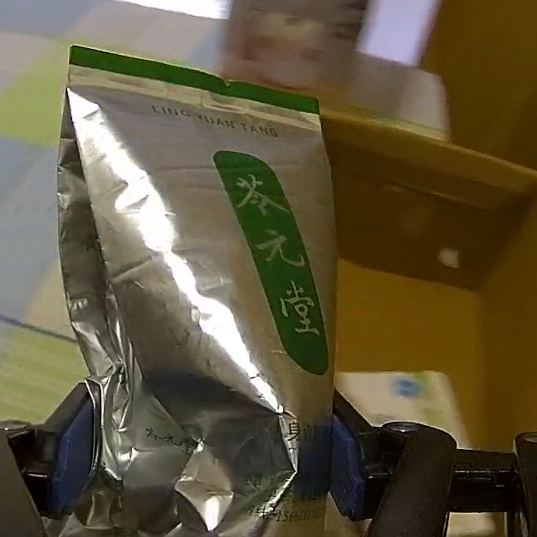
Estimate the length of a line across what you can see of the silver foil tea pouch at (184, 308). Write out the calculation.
Actual span ≈ 5.4 cm
Opposite edges: (68, 308), (333, 309)
Span in the image = √((333 - 68)² + (309 - 308)²) = 265 px
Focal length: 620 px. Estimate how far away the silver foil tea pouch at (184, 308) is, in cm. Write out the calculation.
Distance = focal length × actual span / span in the image = 620 × 5.4 / 265 = 12.6 cm
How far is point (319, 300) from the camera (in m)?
0.124
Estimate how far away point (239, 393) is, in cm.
10.6
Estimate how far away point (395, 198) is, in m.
0.416
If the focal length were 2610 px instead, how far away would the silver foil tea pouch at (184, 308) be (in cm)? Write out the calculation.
Distance = focal length × actual span / span in the image = 2610 × 5.4 / 265 = 53.2 cm
